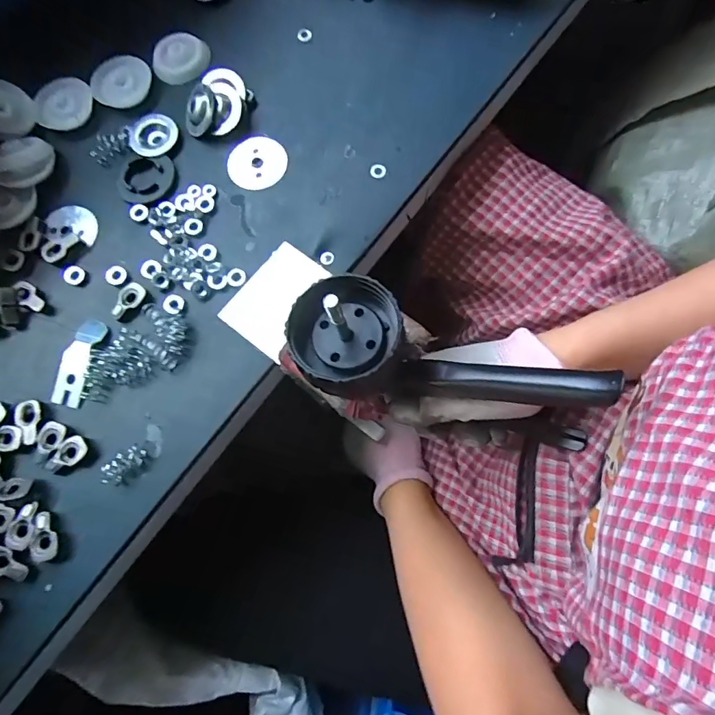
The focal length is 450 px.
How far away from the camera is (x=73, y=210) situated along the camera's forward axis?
35.8 centimetres

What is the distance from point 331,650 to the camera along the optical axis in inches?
16.56

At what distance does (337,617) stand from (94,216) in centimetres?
42.3

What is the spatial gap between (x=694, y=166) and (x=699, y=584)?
441 mm

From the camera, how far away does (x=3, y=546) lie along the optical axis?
285 millimetres

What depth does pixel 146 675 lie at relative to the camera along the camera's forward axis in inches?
14.95

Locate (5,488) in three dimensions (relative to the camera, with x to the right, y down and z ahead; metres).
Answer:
(-0.224, 0.084, 0.292)

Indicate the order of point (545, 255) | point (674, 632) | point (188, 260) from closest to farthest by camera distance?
point (674, 632)
point (188, 260)
point (545, 255)

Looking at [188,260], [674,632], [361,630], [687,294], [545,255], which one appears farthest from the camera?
[361,630]

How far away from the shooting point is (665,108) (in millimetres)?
485

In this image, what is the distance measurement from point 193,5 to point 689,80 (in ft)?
1.69

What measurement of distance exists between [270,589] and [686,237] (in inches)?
20.81

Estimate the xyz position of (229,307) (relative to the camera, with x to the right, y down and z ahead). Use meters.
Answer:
(-0.092, -0.036, 0.325)

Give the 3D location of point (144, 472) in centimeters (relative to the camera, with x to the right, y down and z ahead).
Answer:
(-14.1, 7.6, 30.2)

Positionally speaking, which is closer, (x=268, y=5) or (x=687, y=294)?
(x=687, y=294)

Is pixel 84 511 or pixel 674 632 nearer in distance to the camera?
pixel 674 632

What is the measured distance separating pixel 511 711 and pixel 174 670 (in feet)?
0.93

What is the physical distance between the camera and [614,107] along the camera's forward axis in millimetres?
520

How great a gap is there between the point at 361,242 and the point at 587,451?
21.8 centimetres

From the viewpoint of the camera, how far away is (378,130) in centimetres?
36.3

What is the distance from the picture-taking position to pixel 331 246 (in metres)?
0.34

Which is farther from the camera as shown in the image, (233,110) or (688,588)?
(233,110)

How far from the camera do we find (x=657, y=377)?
0.25 meters
